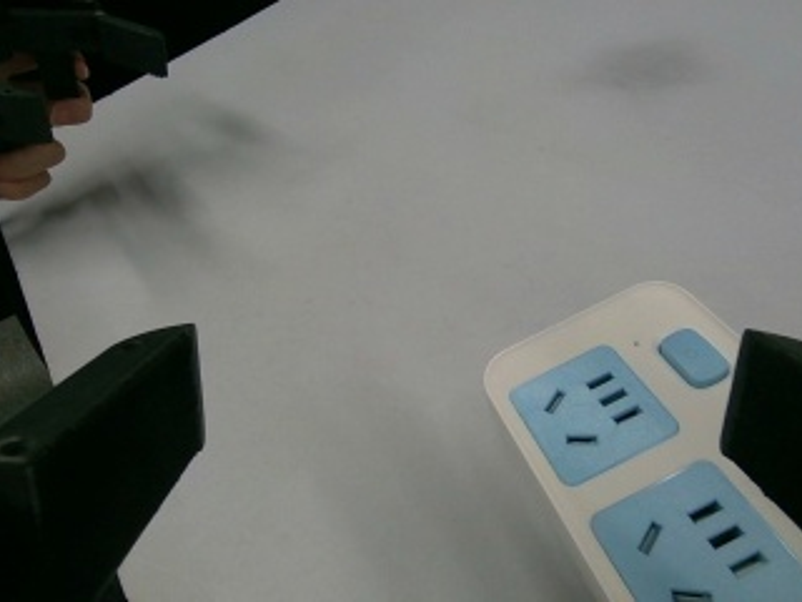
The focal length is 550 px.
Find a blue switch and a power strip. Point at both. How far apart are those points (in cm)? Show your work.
Blue switch: at (687, 352), depth ≈ 15.2 cm
Power strip: at (610, 387), depth ≈ 15.3 cm
Offset across the image ≈ 2.4 cm
Depth offset = 15.3 - 15.2 = 0.1 cm
Straight-line distance = √(offset across the image² + depth offset²) = √(2.4² + 0.1²) = 2.4 cm
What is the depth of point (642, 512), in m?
0.13
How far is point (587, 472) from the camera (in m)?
0.14
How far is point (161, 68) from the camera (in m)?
0.33
